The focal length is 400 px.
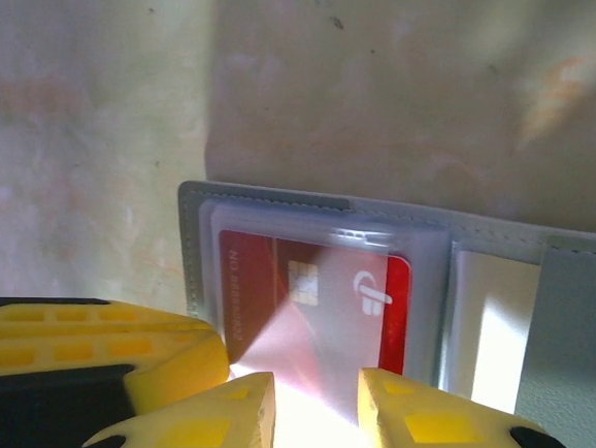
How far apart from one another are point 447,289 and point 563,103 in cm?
4.4

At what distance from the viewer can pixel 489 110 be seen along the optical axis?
0.267 feet

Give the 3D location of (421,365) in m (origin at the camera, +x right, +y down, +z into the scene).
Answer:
(0.029, 0.033, 0.091)

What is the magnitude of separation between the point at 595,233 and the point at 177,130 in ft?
0.382

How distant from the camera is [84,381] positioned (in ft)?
0.259

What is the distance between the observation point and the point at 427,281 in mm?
87

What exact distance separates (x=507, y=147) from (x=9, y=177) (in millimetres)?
226

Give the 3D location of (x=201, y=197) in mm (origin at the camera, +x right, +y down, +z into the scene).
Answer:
(-29, -8, 124)

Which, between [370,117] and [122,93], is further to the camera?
[122,93]

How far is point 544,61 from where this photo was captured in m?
0.074

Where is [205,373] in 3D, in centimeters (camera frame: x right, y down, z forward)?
(-2.5, 4.0, 10.7)

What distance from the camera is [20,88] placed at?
0.180 meters

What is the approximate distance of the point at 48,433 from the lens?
2.96 inches

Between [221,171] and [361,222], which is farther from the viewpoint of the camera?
[221,171]

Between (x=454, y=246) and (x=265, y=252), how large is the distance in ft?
0.152

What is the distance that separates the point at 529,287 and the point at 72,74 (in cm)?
17.0

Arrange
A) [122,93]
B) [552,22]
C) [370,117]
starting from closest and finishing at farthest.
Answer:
[552,22]
[370,117]
[122,93]

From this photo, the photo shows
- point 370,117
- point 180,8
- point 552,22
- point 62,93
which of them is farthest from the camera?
point 62,93

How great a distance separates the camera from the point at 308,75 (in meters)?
0.102

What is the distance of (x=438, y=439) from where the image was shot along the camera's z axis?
0.229ft

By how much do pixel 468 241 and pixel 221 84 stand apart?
0.081 meters

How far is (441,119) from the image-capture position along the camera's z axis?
3.41 inches

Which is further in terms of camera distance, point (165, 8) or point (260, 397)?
point (165, 8)
